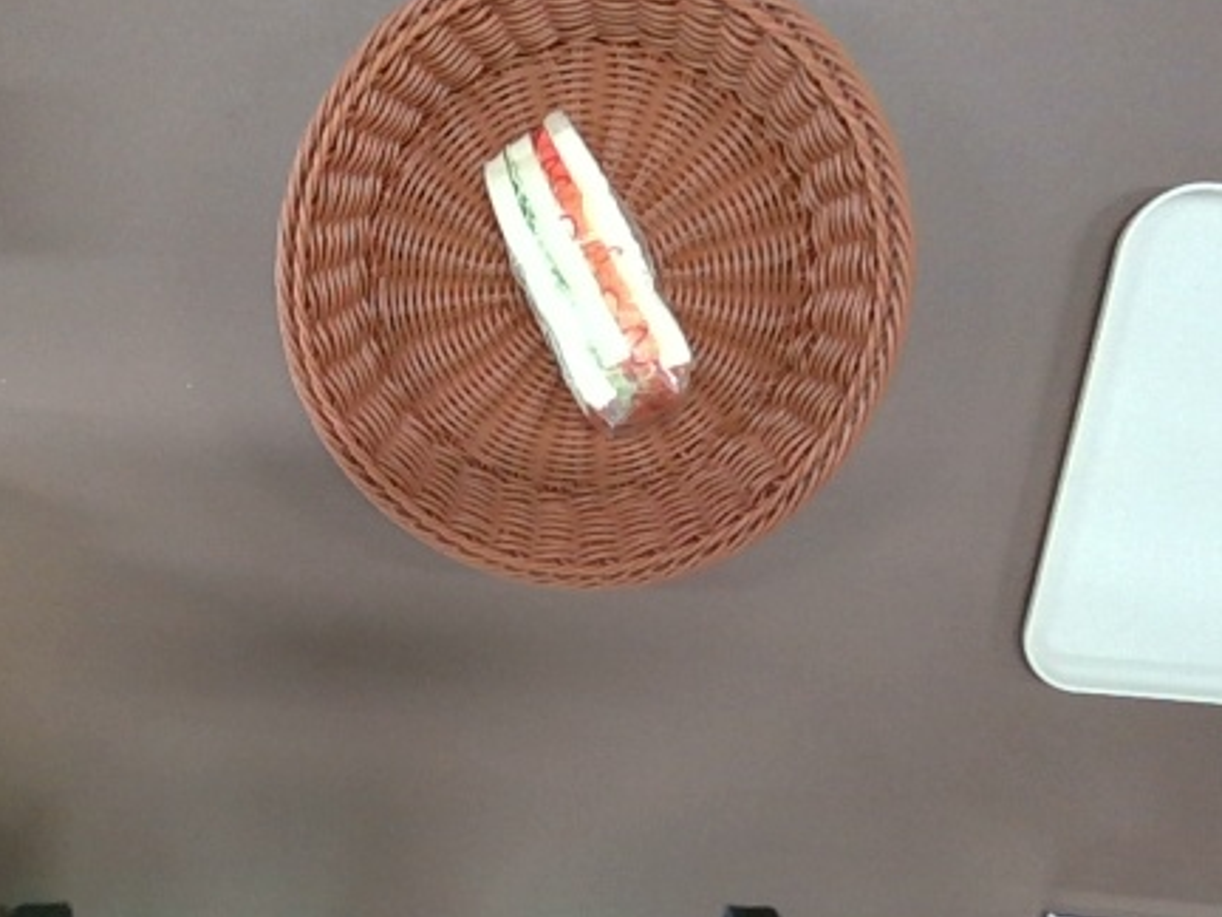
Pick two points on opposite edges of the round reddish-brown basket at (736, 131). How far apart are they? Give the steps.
True span ≈ 28.9 cm
Edges: (278, 261), (912, 261)
Apparent span = 912 − 278 = 634 px
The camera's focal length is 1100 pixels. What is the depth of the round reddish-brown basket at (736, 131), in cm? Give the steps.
Distance from the camera = focal length × true span / apparent span = 1100 × 28.9 / 634 = 50.1 cm
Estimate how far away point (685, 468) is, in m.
0.571
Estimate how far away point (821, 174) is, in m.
0.505
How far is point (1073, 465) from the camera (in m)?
0.569
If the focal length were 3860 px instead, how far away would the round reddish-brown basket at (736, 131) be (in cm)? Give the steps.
Distance from the camera = focal length × true span / apparent span = 3860 × 28.9 / 634 = 176.0 cm
